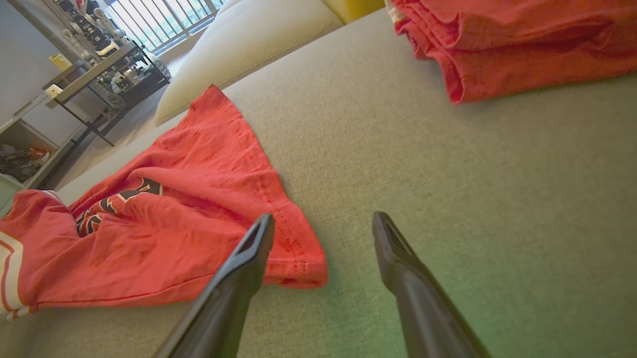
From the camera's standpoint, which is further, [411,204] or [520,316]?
[411,204]

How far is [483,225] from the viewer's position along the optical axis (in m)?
0.114

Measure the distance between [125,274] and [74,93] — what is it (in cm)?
217.9

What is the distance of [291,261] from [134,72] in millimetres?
2982

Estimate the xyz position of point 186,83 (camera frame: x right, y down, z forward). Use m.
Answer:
(-0.349, -0.251, 0.644)

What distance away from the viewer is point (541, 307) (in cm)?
9.1

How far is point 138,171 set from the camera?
0.249m

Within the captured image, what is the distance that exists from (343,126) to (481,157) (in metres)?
0.099

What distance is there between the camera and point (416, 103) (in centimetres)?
17.8

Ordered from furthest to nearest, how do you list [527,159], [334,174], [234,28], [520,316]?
1. [234,28]
2. [334,174]
3. [527,159]
4. [520,316]

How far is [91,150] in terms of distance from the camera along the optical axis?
2004mm

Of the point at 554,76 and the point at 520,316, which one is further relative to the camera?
the point at 554,76

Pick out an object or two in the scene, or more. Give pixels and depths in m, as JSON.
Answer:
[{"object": "metal shelf", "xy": [99, 70], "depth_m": 1.592}]

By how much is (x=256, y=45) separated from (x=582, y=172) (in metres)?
0.640

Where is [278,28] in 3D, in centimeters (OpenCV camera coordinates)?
(-9.6, -37.1, 60.3)

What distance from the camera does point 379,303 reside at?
11.4cm

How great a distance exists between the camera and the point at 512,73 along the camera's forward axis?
151 millimetres

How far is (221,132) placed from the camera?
248 millimetres
